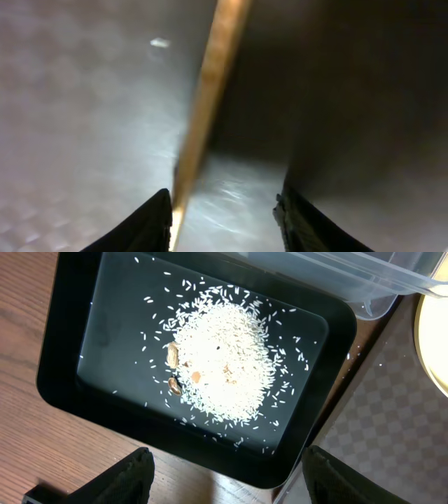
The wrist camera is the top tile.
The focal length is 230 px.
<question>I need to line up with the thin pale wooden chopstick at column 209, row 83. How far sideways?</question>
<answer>5 mm to the left.</answer>
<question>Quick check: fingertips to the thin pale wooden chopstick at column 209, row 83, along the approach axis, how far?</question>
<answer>13 mm.</answer>
